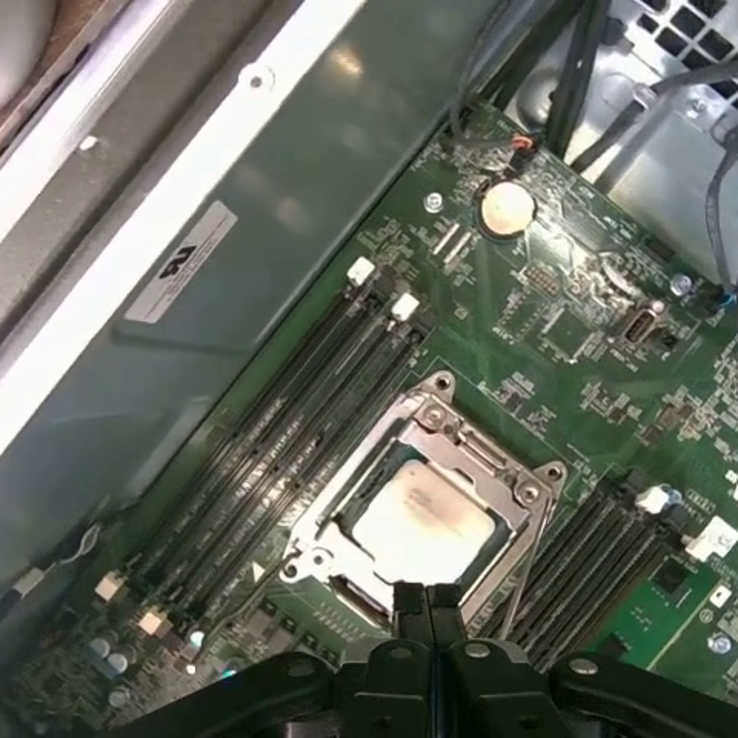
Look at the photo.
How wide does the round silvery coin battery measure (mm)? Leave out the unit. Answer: 22
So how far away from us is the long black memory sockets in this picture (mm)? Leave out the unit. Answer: 234
